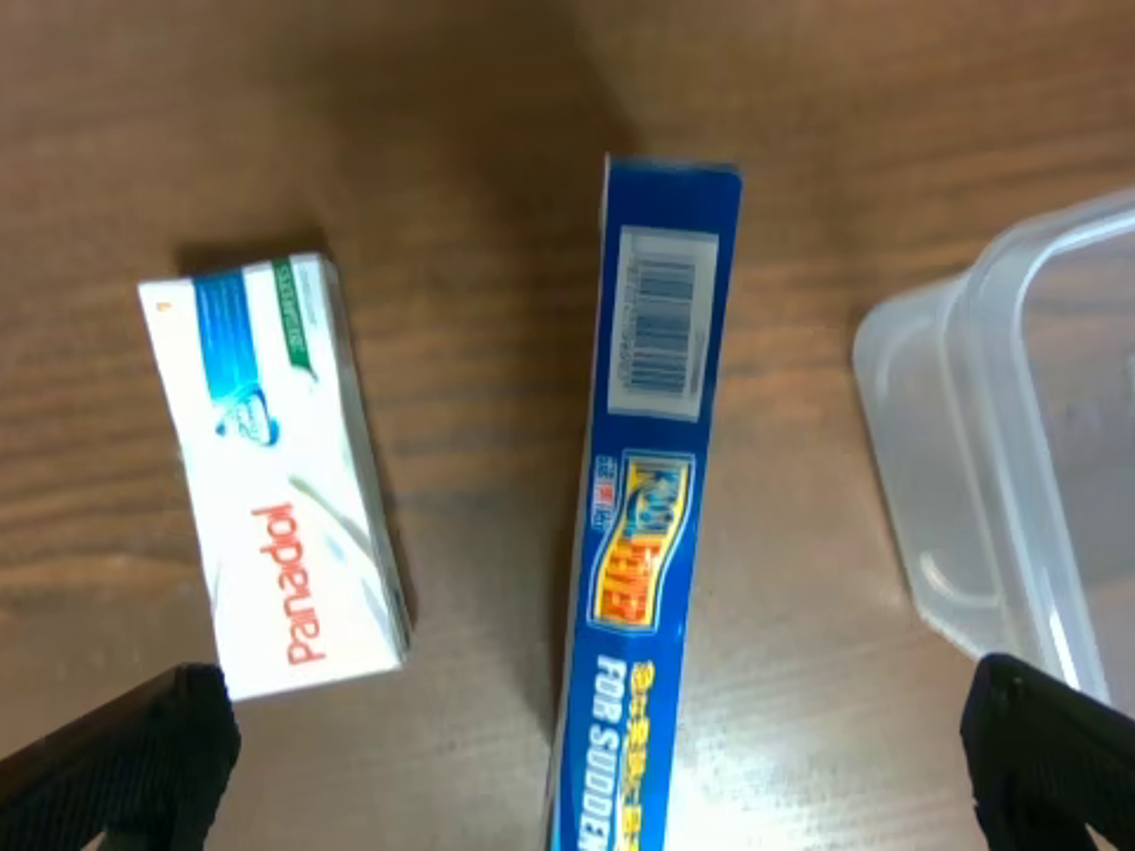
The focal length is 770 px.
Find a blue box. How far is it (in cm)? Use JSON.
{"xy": [672, 202], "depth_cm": 14.8}
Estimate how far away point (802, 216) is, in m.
0.249
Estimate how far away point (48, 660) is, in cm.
24.3
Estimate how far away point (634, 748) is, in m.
0.145
